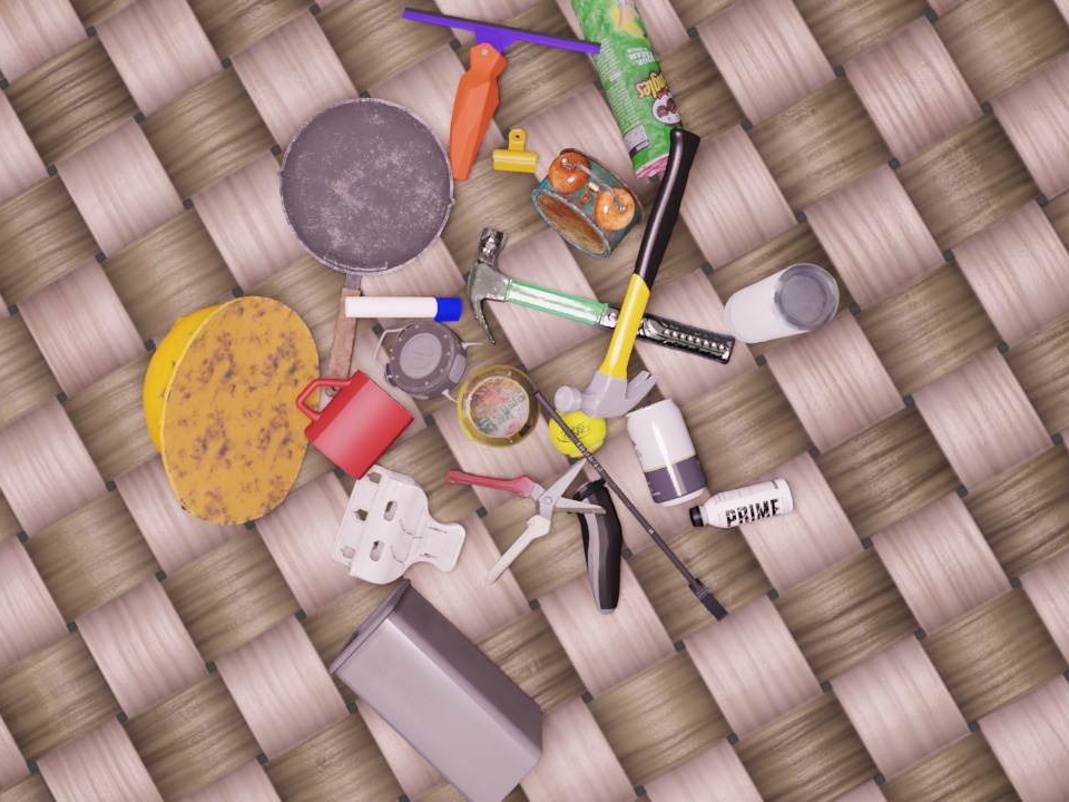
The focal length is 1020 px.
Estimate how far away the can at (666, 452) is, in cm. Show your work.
Endpoints: (648, 405), (683, 502)
Physical size ≈ 11.9 cm
Size in pixels = √((683 - 648)² + (502 - 405)²) = 103 px
Distance from the camera = focal length × physical size / size in pixels = 1020 × 11.9 / 103 = 117.8 cm
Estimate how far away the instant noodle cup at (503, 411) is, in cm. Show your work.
Endpoints: (456, 408), (539, 408)
Physical size ≈ 9.4 cm
Size in pixels = 539 - 456 = 83 px
Distance from the camera = focal length × physical size / size in pixels = 1020 × 9.4 / 83 = 115.5 cm
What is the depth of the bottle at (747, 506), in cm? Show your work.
Endpoints: (690, 519), (791, 493)
Physical size ≈ 12.1 cm
Size in pixels = √((791 - 690)² + (519 - 493)²) = 104 px
Distance from the camera = focal length × physical size / size in pixels = 1020 × 12.1 / 104 = 118.7 cm
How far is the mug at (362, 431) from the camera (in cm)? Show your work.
Endpoints: (308, 384), (385, 451)
Physical size ≈ 11.8 cm
Size in pixels = √((385 - 308)² + (451 - 384)²) = 102 px
Distance from the camera = focal length × physical size / size in pixels = 1020 × 11.8 / 102 = 118.0 cm
